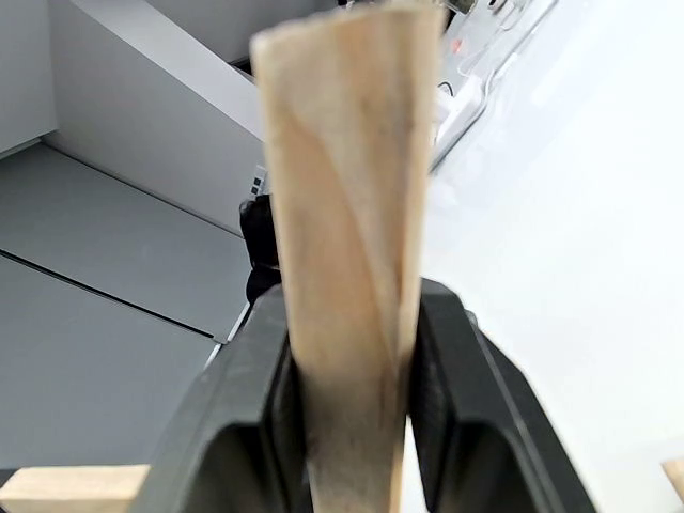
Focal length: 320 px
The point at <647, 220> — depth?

7.5 in

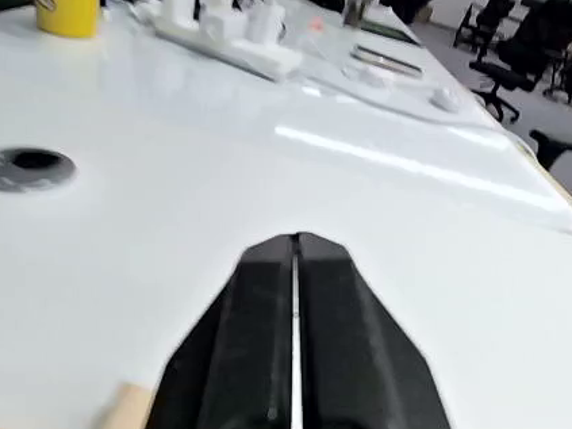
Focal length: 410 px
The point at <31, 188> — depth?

11.0 in

